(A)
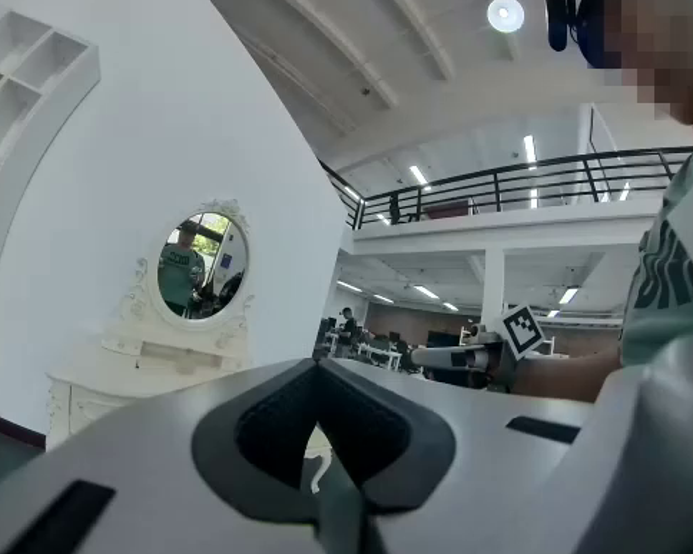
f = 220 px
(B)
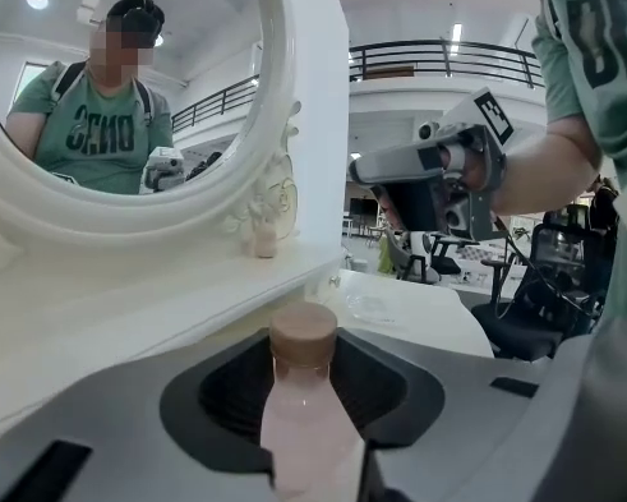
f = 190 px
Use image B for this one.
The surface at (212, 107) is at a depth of 11.3 ft.
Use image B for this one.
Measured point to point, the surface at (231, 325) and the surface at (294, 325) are 0.4 ft apart.
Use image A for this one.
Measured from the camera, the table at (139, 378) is 1.7 ft away.
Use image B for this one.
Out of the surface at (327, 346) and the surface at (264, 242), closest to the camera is the surface at (327, 346).
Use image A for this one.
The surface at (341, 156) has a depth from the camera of 16.4 ft.
